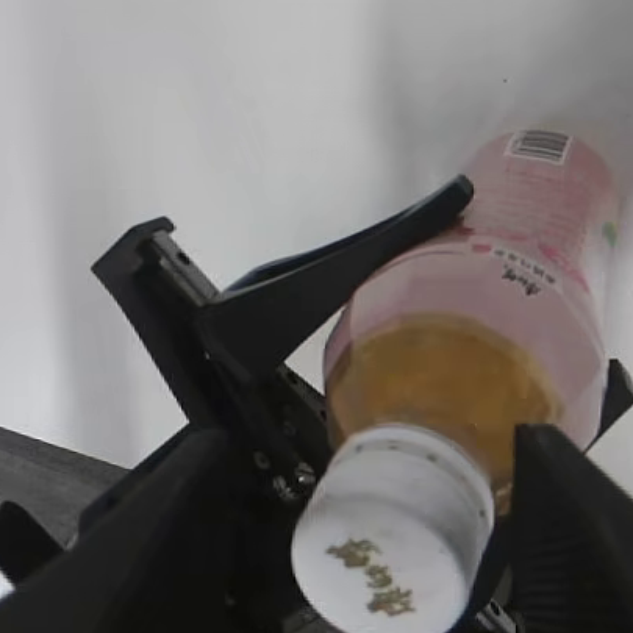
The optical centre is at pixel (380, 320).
Give the coordinates of the bottle relative to where the fingertips meet when the gripper is closed, in cm, camera axes x right, y down, z forward.
[1.9, -2.1, 3.1]

